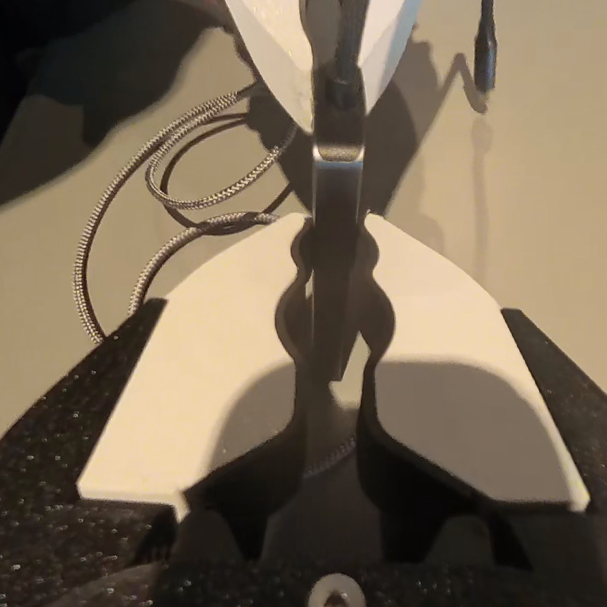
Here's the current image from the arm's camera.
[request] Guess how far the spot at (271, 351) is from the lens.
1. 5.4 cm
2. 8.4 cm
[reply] 2
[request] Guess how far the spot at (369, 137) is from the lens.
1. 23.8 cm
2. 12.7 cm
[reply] 1
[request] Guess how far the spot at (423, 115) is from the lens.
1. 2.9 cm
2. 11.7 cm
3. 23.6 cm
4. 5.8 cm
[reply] 3
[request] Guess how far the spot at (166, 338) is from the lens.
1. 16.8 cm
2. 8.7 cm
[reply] 2
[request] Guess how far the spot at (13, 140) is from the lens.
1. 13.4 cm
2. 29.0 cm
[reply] 2
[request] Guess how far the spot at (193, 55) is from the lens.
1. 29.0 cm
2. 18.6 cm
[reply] 1
